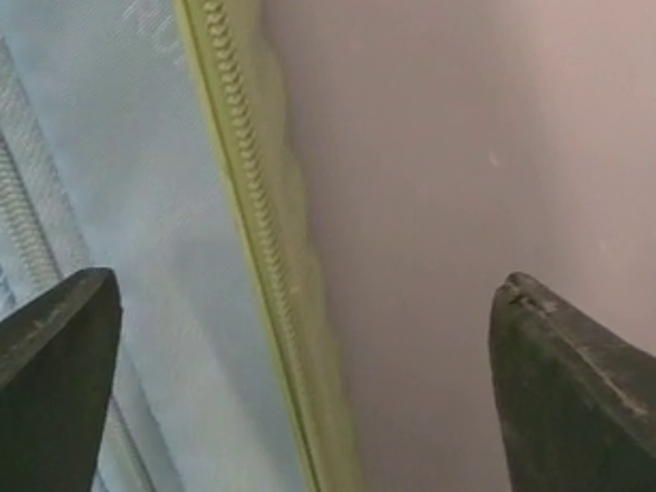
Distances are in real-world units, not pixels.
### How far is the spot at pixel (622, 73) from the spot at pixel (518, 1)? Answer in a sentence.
Taking depth into account, the spot at pixel (622, 73) and the spot at pixel (518, 1) are 38 millimetres apart.

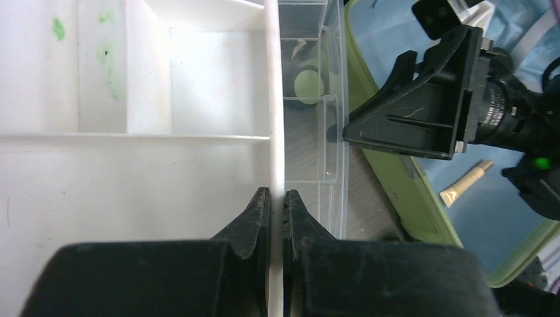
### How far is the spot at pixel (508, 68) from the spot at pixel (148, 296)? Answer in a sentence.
Taking depth into account, the spot at pixel (508, 68) and the spot at pixel (148, 296) are 660 millimetres apart.

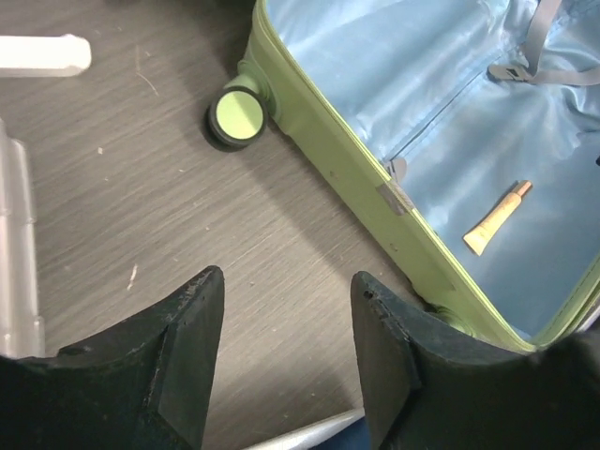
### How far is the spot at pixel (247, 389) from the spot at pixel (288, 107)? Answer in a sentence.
Taking depth into account, the spot at pixel (247, 389) and the spot at pixel (288, 107) are 273 millimetres apart.

